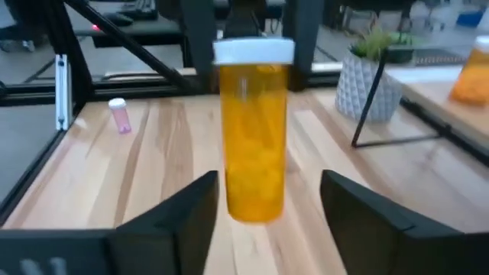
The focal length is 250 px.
**Would it be a mistake to say the small orange medicine bottle at <469, 92> is farther from the camera than the white cap at <260, 50>?**
no

**Is the small orange medicine bottle at <469, 92>'s center x pixel coordinate greater than the white cap at <260, 50>'s?**
yes

**Would the camera flash's light be weaker by the time it reached the small orange medicine bottle at <469, 92> than at the white cap at <260, 50>?**
yes

**Which edge of the image, right or left, should be trimmed inward to remove the small orange medicine bottle at <469, 92> while keeping the white cap at <260, 50>?**
right

